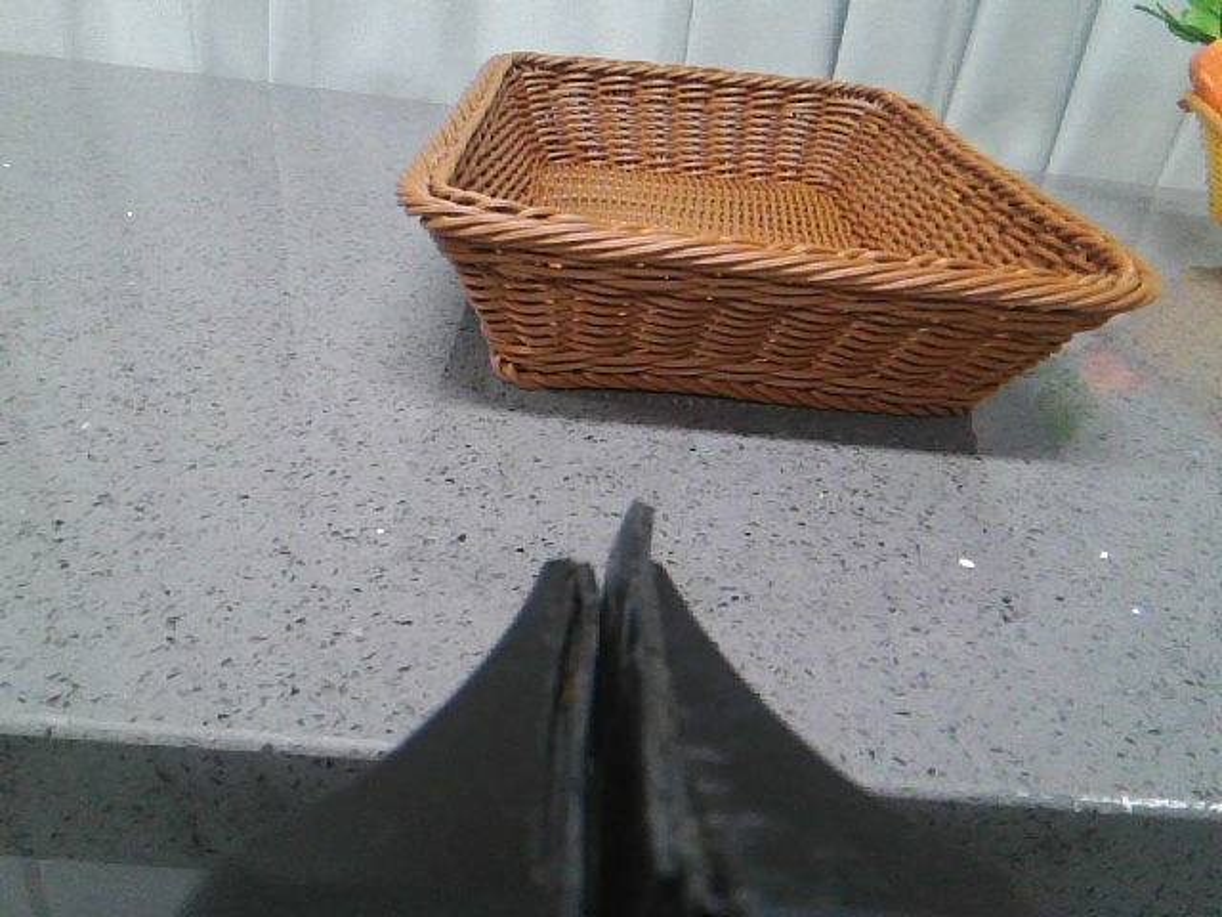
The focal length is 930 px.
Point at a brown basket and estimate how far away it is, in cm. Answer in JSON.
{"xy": [579, 237], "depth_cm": 26.5}
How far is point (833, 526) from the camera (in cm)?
26.9
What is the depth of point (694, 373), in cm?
31.7
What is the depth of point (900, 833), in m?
0.063
